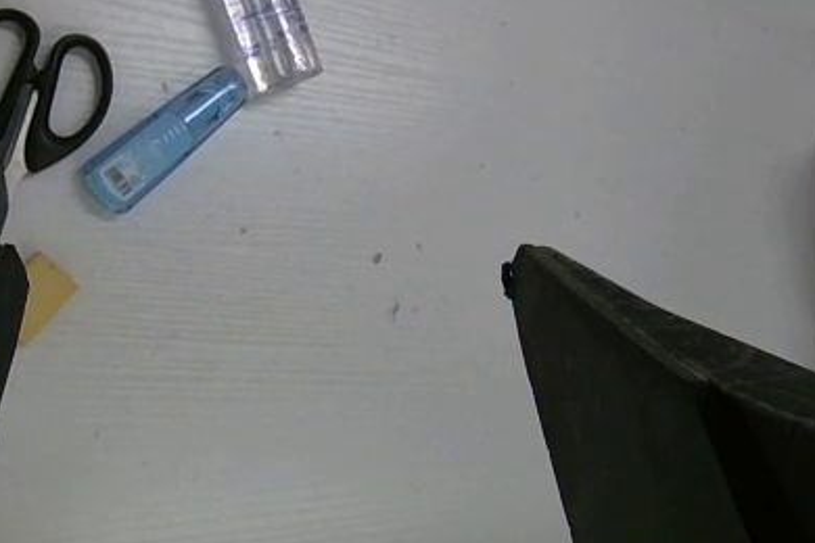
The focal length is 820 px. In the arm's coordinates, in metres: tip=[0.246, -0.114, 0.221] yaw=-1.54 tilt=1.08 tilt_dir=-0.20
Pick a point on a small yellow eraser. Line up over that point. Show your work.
Small yellow eraser: at (53, 287)
Where the gripper would land: (85, 277)
Error right in the image ≈ -0.014 m
Error up in the image ≈ -0.005 m
Image right, in the arm's axes = (cos(yaw), sin(yaw)) = (cos(-1.54), sin(-1.54)) = (0.031, -1.000)
Image up, in the arm's axes = (-sin(yaw), cos(yaw)) = (1.000, 0.031)
Move = error right × image right + error up × image up = -0.014 × (0.031, -1.000) + (-0.005) × (1.000, 0.031) = (-0.005, 0.014) m
New position = tip + move = (0.246, -0.114) + (-0.005, 0.014) = (0.241, -0.100) m
Length of the move = √((-0.005)² + 0.014²) = 0.015 m
Lined up before the move (within 0.02 m)? 0.015 < 0.02, so yes
